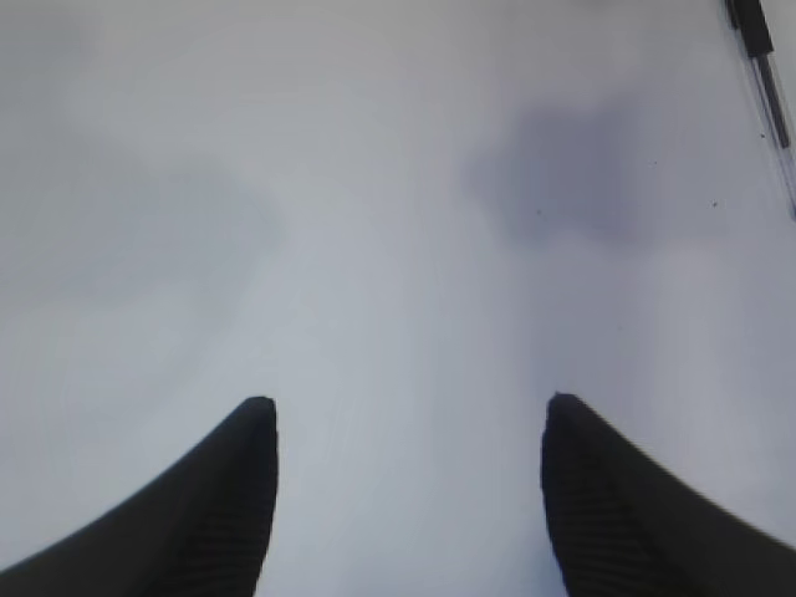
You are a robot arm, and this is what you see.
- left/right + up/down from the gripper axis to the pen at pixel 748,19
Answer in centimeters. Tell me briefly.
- You'd move 16.3 centimeters to the right and 8.2 centimeters up.
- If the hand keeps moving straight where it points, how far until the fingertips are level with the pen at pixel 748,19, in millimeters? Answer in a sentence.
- The forward offset of the pen at pixel 748,19 from the gripper's fingertips along the gripper's pointing direction is 219 millimeters.
